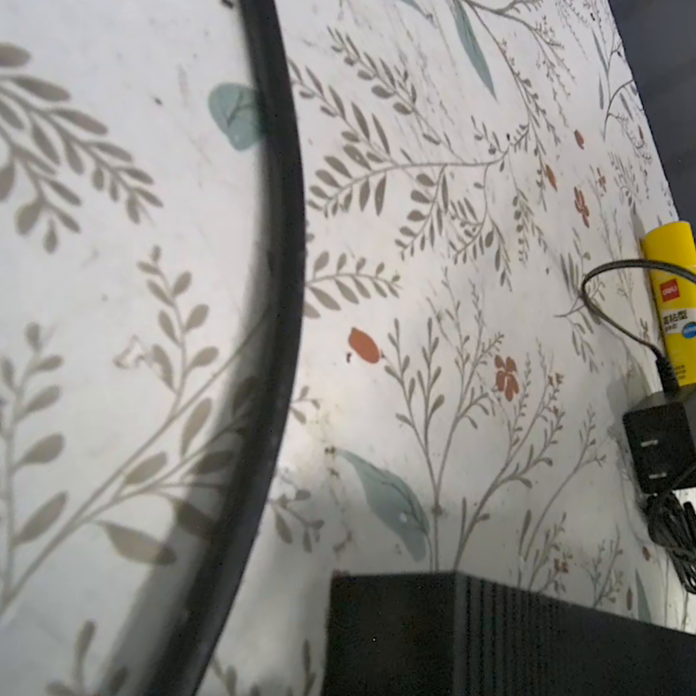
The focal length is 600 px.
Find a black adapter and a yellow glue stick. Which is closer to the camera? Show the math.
Black adapter: pixel (667, 422), depth ~ 25.1 cm
Yellow glue stick: pixel (673, 245), depth ~ 33.0 cm
Depths: 25.1 < 33.0
Closer to the camera: black adapter
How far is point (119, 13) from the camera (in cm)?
9.8
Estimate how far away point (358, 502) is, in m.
0.121
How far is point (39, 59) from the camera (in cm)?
8.6
